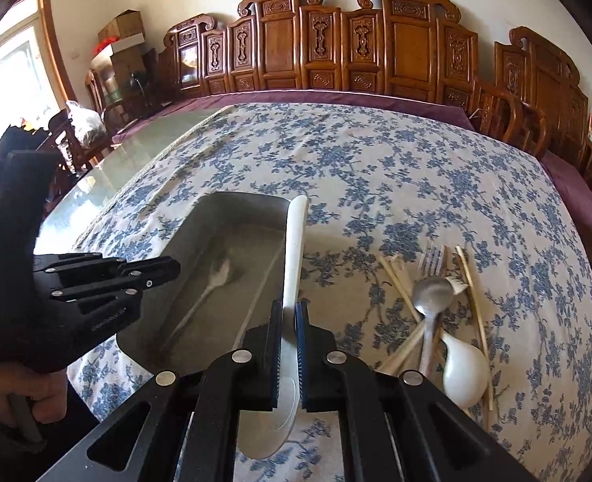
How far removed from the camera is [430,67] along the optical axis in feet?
2.704

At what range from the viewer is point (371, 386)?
6.3cm

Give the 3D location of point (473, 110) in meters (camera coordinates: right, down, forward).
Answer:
(0.838, -0.618, 0.801)

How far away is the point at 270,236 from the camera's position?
29.0 cm

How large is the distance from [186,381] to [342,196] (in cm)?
30.7

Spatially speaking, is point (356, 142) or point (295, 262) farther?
point (356, 142)

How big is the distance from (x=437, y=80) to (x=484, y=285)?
3.752ft

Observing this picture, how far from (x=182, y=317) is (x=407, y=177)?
36.9cm

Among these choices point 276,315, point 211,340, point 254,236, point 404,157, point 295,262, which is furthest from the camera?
point 404,157

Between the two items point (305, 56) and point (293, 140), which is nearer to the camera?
point (293, 140)

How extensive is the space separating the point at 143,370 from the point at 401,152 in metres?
0.512

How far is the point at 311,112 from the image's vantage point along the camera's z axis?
57.2 centimetres

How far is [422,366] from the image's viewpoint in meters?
0.176

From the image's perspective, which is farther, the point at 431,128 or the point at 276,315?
the point at 431,128

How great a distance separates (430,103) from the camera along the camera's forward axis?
35.67 inches

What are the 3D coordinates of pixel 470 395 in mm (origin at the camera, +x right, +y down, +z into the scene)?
(148, 127, 134)

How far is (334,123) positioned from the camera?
0.508 metres

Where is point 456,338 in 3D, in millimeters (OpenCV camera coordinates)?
(144, 85, 172)

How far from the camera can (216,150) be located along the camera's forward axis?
1.571 ft

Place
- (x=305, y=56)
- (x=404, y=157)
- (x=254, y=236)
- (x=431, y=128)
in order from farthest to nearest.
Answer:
(x=305, y=56) → (x=431, y=128) → (x=404, y=157) → (x=254, y=236)

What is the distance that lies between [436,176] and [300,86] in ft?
3.662

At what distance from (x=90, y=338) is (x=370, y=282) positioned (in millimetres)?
239

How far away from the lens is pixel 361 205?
1.045 ft
